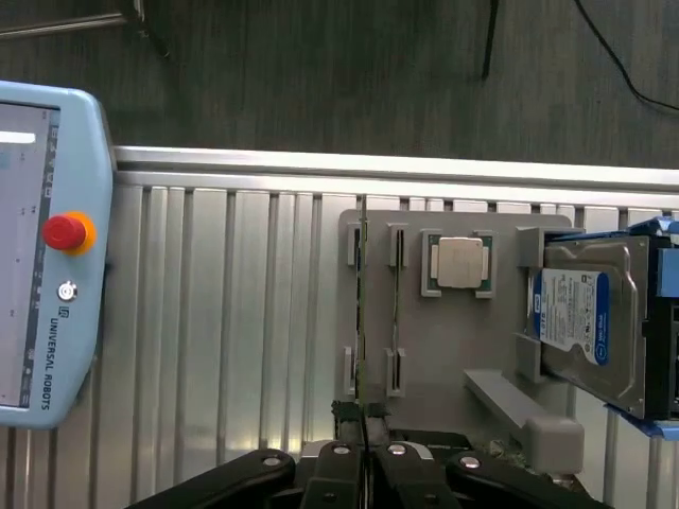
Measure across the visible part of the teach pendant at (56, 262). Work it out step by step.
Actual size ~ 29.1 cm
Opposite edges: (56, 87), (56, 424)
Apparent size = 424 - 87 = 337 px
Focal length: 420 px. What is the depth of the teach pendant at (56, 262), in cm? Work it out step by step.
Depth = focal length * actual size / apparent size = 420 * 29.1 / 337 = 36.3 cm
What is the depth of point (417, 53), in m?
1.221
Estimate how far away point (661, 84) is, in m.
1.232
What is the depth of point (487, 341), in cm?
37.3
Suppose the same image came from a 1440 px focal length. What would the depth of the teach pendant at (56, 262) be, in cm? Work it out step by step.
Depth = focal length * actual size / apparent size = 1440 * 29.1 / 337 = 124.3 cm
